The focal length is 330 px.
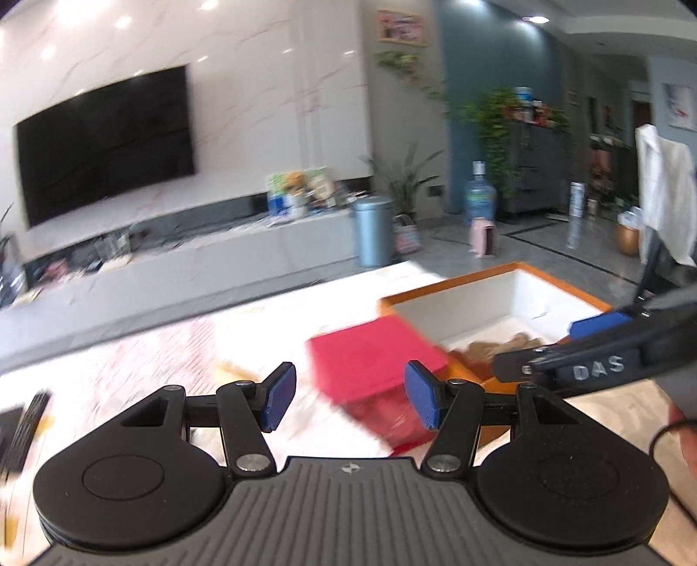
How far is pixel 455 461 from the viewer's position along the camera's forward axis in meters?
0.061

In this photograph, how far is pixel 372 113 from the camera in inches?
81.41

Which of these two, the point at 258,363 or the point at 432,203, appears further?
the point at 432,203

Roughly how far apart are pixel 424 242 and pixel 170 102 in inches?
75.68

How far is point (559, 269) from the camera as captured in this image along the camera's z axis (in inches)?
68.40

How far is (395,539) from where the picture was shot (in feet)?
0.144

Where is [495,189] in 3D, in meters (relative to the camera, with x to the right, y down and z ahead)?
(1.306, -0.920, 2.628)

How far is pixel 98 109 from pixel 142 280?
104.6 centimetres

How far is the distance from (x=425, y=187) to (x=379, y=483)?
103.71 inches

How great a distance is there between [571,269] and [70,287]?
3011 millimetres

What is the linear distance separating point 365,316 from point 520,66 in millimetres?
3426

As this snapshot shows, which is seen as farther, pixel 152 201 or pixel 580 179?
pixel 580 179

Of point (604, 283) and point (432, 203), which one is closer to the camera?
point (604, 283)

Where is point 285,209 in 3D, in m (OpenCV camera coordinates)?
(-0.405, -0.525, 1.999)

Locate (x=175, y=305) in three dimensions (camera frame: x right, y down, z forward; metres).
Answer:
(-0.995, 0.076, 1.679)

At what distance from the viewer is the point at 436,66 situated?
2.092m

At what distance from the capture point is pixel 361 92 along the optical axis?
195.0cm

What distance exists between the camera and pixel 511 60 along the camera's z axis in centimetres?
233.5

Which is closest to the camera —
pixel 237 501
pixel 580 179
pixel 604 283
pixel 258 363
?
pixel 237 501

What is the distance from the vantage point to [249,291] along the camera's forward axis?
179.5 centimetres

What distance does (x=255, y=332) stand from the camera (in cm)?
60.4

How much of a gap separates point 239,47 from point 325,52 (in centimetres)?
57.6

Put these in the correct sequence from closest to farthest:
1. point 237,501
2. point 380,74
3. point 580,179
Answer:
point 237,501 < point 380,74 < point 580,179
